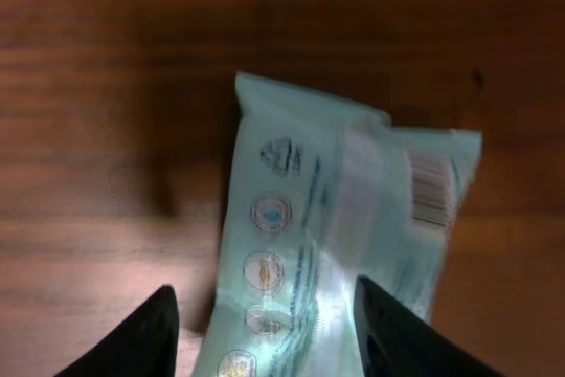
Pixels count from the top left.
Operator: Tell me if the tool tip is pointed at the green wipes pack with no more than 20 mm of miss. Return JSON.
Robot: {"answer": false}
Operator: Along the tool's pointing axis, how far past the tip is the green wipes pack (mm)? Return JSON.
Robot: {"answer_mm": 28}
